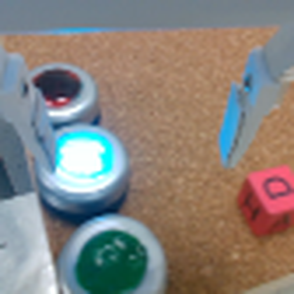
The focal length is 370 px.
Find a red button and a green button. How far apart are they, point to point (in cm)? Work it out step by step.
Red button: pixel (64, 92), depth ≈ 29.8 cm
Green button: pixel (113, 260), depth ≈ 21.1 cm
Difference across the image ≈ 12.0 cm
Depth difference = 29.8 - 21.1 = 8.7 cm
Straight-line distance = √(difference across the image² + depth difference²) = √(12.0² + 8.7²) = 14.8 cm
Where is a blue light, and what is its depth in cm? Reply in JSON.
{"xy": [85, 166], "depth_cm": 25.5}
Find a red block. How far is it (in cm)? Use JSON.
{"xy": [271, 197], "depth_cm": 26.2}
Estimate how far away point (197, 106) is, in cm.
35.7
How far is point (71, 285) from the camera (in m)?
0.215
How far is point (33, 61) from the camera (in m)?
0.378
